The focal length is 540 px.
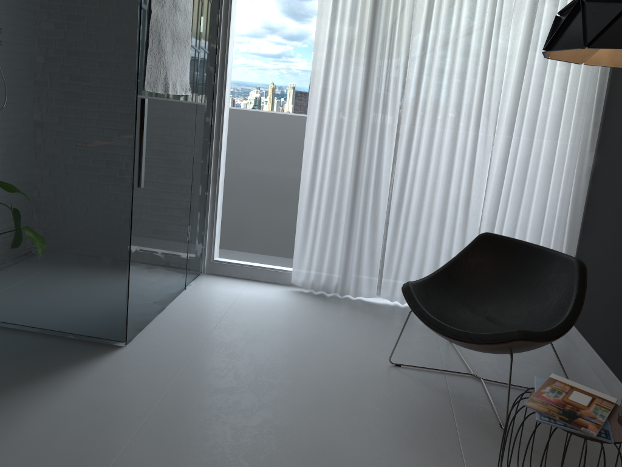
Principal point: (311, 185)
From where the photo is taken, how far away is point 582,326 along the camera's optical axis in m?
3.26

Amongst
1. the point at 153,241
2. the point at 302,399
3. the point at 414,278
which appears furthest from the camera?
the point at 414,278

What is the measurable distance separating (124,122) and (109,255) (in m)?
0.67

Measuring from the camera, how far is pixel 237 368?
267 cm

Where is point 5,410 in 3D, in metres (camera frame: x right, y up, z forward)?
(-1.23, -0.91, 2.16)

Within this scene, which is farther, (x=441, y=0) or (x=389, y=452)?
(x=441, y=0)

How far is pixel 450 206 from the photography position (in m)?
3.59

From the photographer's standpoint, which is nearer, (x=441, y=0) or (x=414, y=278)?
(x=441, y=0)

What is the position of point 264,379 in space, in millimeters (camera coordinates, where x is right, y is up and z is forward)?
(-224, -936, 2589)

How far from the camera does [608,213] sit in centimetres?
309

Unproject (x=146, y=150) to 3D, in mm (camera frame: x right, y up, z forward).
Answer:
(-837, 178, 2723)

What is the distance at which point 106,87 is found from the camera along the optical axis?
2568 mm

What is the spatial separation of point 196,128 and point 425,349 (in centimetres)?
194

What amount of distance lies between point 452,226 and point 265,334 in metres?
1.42

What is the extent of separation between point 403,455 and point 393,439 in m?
0.10

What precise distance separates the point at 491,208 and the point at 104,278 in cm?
240

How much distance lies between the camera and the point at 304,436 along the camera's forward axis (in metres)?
2.19

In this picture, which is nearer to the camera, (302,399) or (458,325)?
(302,399)

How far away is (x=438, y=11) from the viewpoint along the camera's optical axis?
3362 millimetres

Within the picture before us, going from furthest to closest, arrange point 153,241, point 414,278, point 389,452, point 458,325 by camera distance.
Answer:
point 414,278 > point 153,241 > point 458,325 > point 389,452

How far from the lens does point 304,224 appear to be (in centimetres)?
371

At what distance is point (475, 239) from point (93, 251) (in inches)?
81.8

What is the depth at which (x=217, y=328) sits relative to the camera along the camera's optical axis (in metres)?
3.08
